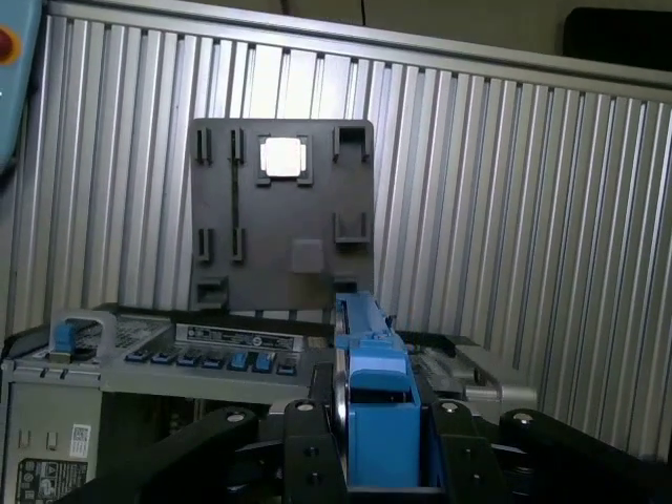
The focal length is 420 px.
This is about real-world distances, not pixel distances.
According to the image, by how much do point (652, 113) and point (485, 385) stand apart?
423mm

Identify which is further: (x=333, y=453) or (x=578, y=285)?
(x=578, y=285)

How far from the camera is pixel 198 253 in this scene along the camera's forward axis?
1.485ft

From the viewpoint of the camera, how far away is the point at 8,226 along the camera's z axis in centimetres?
46.3

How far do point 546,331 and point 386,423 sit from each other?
0.46m

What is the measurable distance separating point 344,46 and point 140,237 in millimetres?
321

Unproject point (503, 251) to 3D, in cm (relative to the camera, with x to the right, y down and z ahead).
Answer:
(20.1, -0.7, 50.1)

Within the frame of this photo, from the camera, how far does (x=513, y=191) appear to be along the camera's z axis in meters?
0.50

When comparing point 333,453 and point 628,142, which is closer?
point 333,453

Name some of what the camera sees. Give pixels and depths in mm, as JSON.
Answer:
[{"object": "disk", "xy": [375, 358], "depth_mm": 134}]

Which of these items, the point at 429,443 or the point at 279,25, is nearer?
the point at 429,443

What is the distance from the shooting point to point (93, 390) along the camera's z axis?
1.018 feet

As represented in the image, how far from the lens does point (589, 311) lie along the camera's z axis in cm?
51.3

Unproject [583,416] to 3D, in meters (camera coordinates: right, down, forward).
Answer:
(0.312, 0.202, 0.520)

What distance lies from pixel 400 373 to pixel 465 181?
0.41m

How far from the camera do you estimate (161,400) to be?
437 mm

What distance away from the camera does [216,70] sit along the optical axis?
0.47m

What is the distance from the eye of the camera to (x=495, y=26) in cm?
131.5
